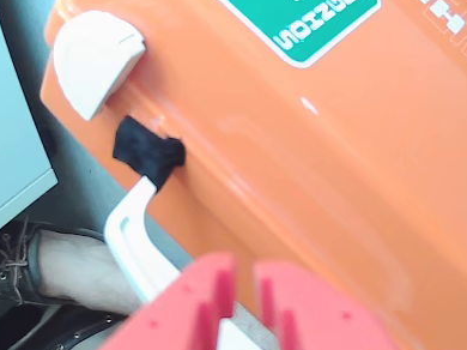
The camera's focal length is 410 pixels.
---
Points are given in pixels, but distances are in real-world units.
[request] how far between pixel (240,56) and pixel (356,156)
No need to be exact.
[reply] Looks like 6 cm.
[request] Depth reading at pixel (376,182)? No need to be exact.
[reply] I'd estimate 16 cm.
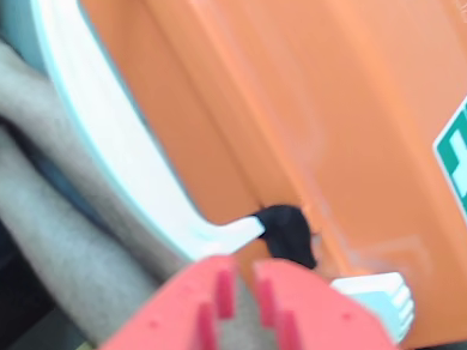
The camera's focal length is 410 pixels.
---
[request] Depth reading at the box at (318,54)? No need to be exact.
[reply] Roughly 16 cm from the viewpoint.
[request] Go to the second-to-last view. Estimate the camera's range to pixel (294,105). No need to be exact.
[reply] Estimated at 16 cm.
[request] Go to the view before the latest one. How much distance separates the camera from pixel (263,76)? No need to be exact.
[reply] 16 cm.
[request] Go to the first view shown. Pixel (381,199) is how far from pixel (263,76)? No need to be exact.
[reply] That's roughly 7 cm.
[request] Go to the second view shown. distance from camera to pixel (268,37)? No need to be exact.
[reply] Around 16 cm.
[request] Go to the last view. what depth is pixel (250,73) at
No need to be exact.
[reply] Roughly 17 cm.
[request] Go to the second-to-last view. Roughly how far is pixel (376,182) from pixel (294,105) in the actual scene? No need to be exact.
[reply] Around 4 cm.
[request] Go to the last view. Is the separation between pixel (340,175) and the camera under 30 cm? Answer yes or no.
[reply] yes
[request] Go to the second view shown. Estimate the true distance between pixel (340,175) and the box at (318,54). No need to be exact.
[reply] Around 5 cm.
